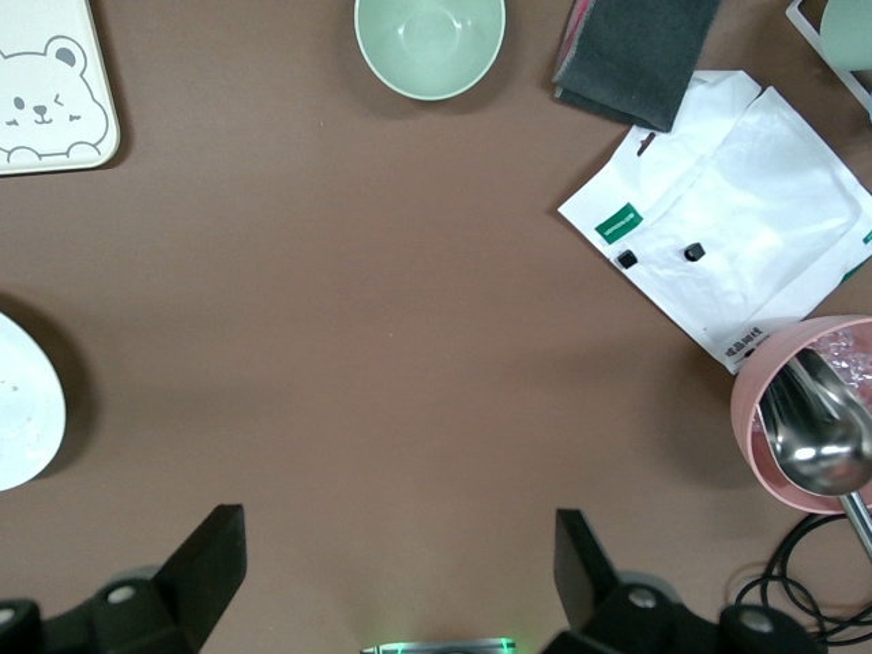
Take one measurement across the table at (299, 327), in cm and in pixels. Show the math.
Actual size ≈ 66.9 cm
Opposite edges: (27, 327), (675, 327)
Size in pixels = 675 - 27 = 648 px
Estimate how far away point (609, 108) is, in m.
0.478
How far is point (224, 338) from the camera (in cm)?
54.4
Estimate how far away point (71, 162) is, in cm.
48.7
